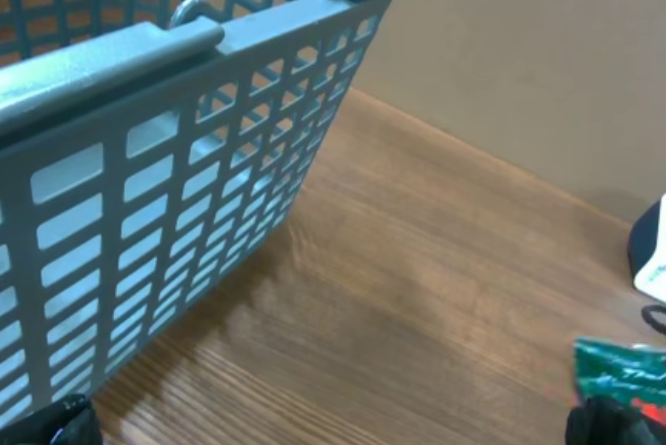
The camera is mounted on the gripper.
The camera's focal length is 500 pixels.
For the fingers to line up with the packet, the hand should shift 261 mm to the right.
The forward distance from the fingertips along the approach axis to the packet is 283 mm.
